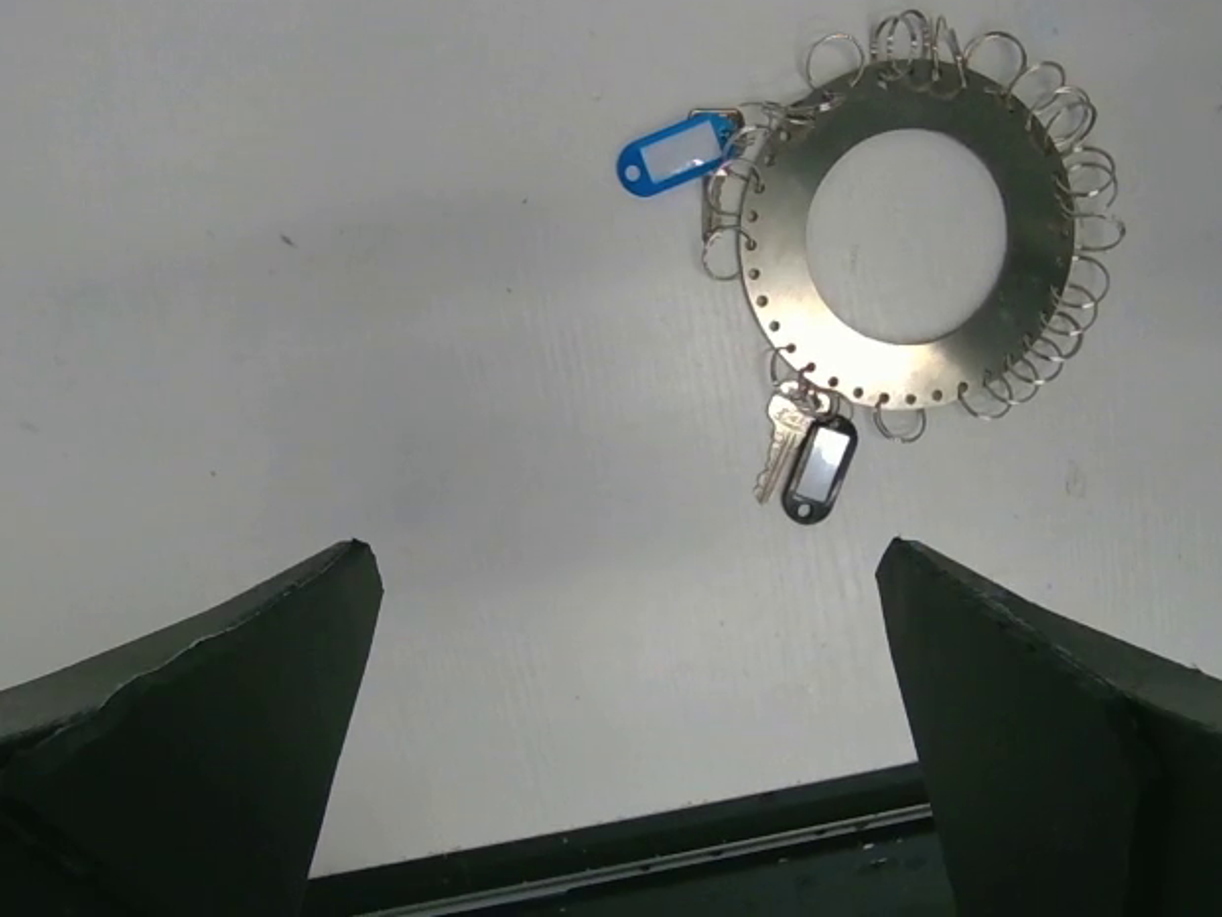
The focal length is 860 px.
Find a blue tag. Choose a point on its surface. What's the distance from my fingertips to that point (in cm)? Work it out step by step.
Where the fingertips would meet: pixel (632, 560), depth ≈ 14.9 cm
Blue tag: pixel (675, 156), depth ≈ 33.8 cm
Ahead = object depth - fingertip depth = 33.8 - 14.9 = 18.9 cm
Right of the fingertips ≈ 1.5 cm
Down from the fingertips ≈ -13.6 cm
Total distance = sqrt(ahead^2 + right^2 + down^2) = sqrt(18.9^2 + 1.5^2 + (-13.6)^2) = 23.3 cm
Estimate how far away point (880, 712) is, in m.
0.382
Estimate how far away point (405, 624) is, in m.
0.367
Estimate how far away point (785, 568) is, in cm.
37.0
